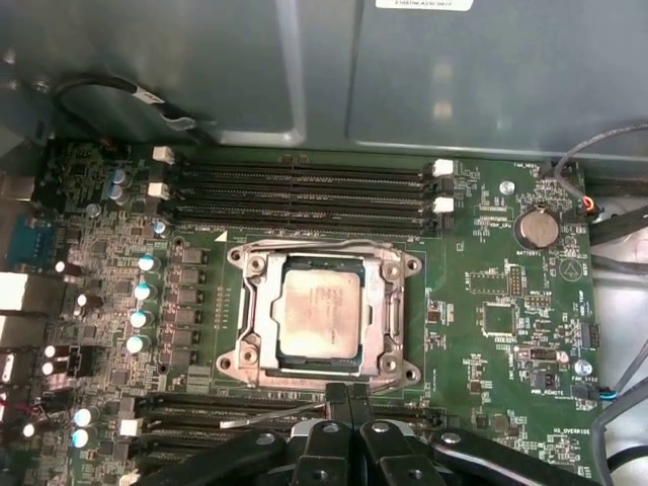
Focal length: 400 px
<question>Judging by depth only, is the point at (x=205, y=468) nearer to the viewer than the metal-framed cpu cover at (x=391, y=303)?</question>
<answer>Yes.</answer>
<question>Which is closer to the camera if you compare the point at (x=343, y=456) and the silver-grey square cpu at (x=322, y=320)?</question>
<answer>point at (x=343, y=456)</answer>
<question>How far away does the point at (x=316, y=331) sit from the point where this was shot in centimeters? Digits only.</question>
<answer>19.9</answer>
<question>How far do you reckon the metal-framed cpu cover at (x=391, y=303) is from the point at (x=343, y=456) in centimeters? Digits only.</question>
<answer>11.5</answer>
